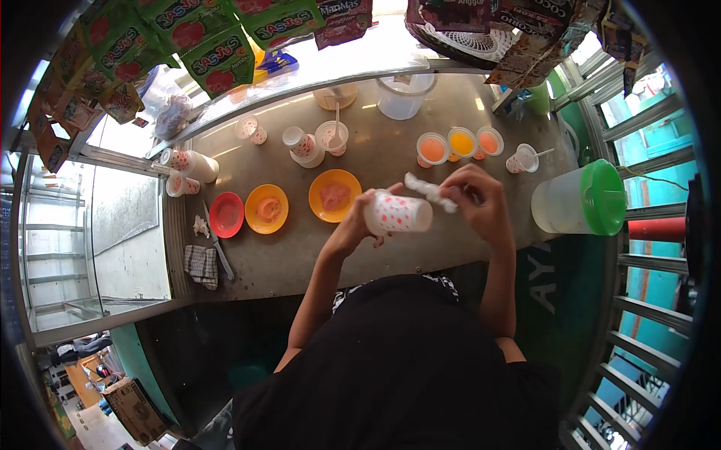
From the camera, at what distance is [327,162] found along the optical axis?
0.55m

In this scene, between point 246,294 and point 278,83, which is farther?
point 246,294

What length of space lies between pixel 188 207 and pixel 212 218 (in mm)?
134

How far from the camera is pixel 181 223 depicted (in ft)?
1.87

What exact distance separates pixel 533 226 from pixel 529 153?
0.663 feet

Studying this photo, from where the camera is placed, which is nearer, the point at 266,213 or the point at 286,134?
the point at 286,134

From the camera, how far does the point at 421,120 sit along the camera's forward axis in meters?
0.52

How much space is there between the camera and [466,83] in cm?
50.5

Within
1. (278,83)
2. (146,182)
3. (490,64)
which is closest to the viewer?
(490,64)

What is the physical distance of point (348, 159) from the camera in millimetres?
541

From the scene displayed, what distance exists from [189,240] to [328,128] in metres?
0.52

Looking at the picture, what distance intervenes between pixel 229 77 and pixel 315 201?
14.45 inches

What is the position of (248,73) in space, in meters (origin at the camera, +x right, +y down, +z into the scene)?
(-0.110, -0.169, 0.185)

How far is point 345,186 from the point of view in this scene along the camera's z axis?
528 mm

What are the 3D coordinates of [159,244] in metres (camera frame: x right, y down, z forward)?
(-0.553, 0.035, 0.493)

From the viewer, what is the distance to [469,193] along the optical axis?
0.31 meters

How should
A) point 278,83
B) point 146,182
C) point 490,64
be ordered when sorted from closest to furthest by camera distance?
point 490,64 → point 278,83 → point 146,182

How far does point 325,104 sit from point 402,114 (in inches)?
7.68

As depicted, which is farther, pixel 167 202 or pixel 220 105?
pixel 167 202

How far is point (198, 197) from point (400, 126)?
613 mm

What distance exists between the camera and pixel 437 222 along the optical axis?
1.686ft

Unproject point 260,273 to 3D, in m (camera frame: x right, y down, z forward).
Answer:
(-0.234, 0.107, 0.556)

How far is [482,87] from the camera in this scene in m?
0.50
